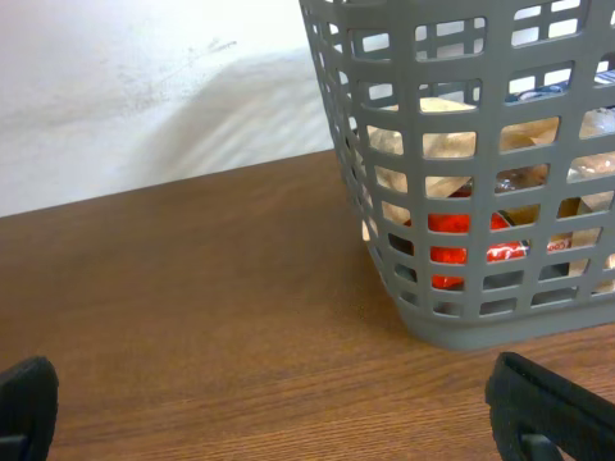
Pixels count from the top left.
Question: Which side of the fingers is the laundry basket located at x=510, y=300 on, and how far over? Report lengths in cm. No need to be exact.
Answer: Right 15 cm.

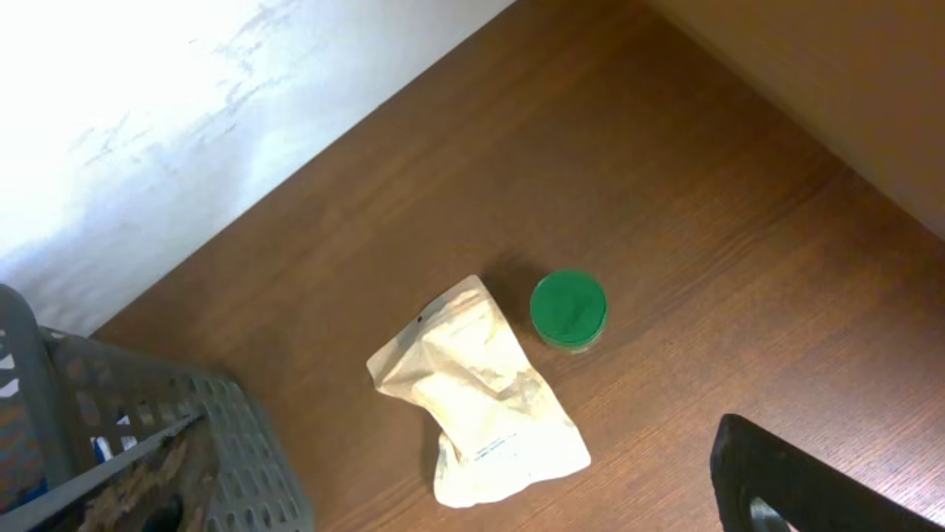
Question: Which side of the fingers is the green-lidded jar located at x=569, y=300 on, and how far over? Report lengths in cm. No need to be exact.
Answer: Right 9 cm.

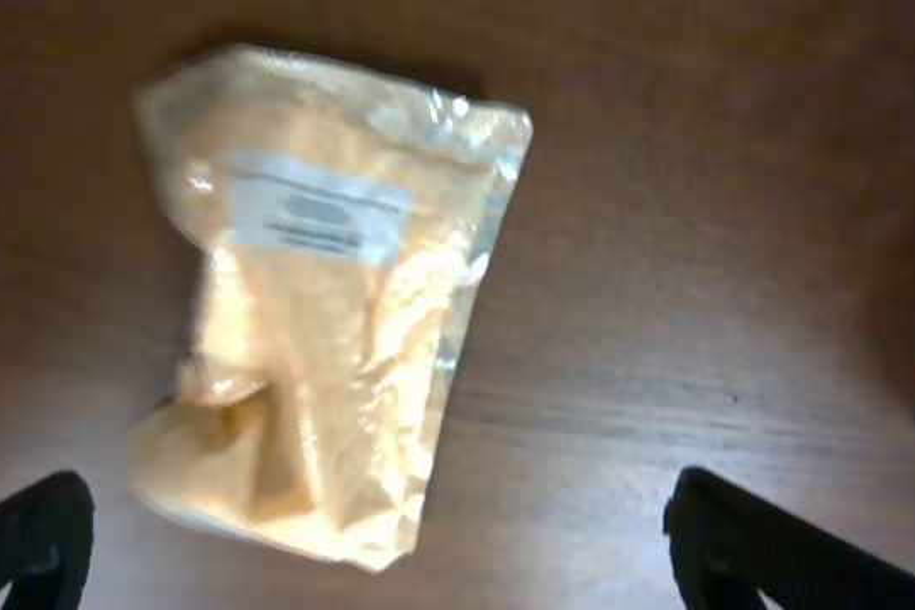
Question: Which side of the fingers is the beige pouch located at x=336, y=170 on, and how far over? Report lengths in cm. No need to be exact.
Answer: Left 2 cm.

